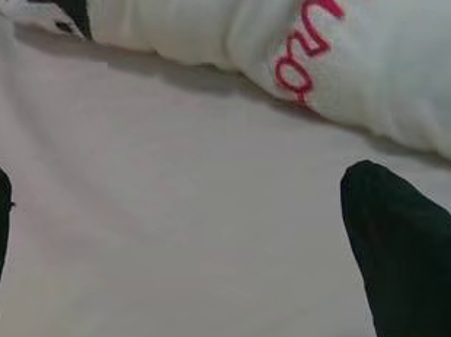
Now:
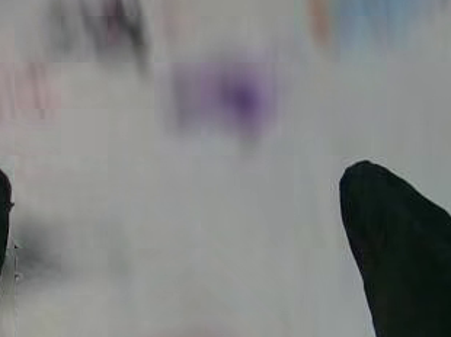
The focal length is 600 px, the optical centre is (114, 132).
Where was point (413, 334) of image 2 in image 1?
on the gripper
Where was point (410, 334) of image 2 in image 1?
on the gripper
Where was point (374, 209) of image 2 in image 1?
on the gripper
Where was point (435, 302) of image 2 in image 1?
on the gripper
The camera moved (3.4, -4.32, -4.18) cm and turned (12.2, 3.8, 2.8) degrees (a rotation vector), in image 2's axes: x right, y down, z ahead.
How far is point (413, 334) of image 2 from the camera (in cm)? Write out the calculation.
Same point in image 1: it moves with the camera, so can't triangulate
Depth ~ 8.2 cm
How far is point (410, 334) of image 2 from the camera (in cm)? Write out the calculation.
Same point in image 1: it moves with the camera, so can't triangulate
Depth ~ 8.3 cm
